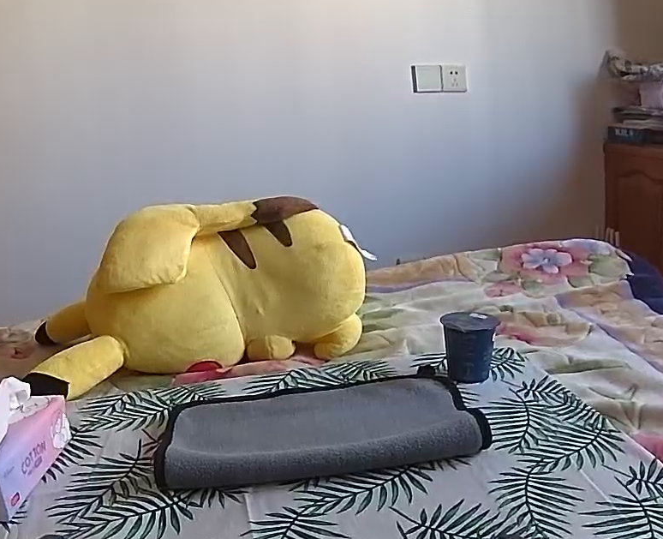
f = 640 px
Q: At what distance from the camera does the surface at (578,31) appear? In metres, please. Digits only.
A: 1.905
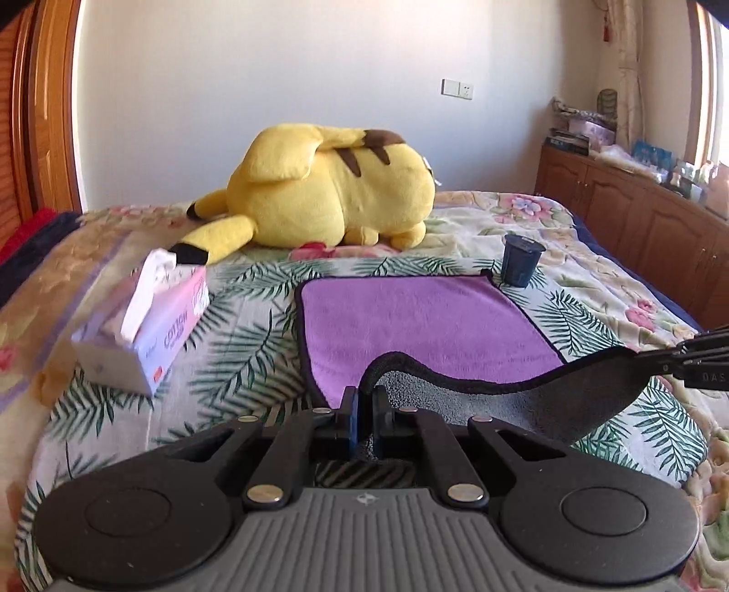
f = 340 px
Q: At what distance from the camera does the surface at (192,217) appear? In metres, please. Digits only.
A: 0.658
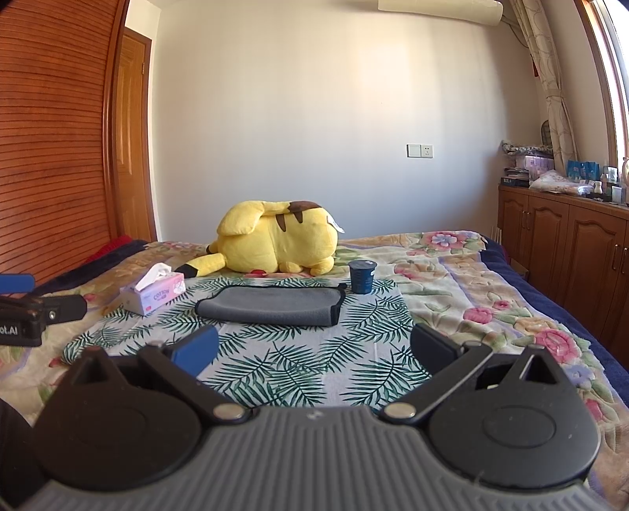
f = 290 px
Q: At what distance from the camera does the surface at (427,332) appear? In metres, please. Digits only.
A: 0.106
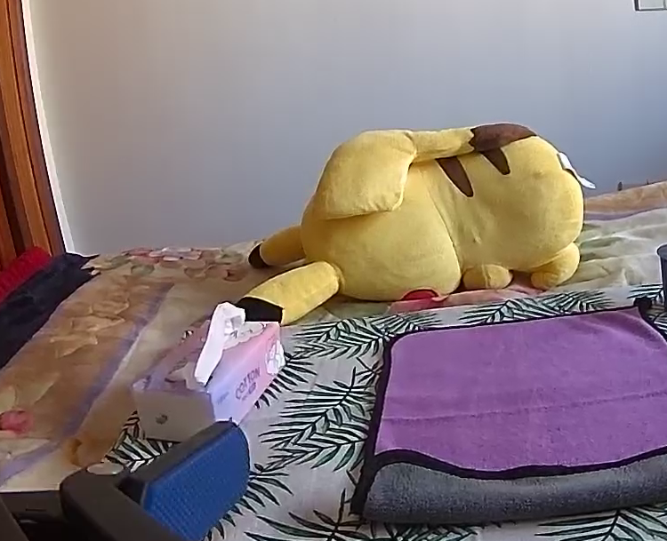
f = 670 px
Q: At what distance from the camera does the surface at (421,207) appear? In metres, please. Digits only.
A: 0.852
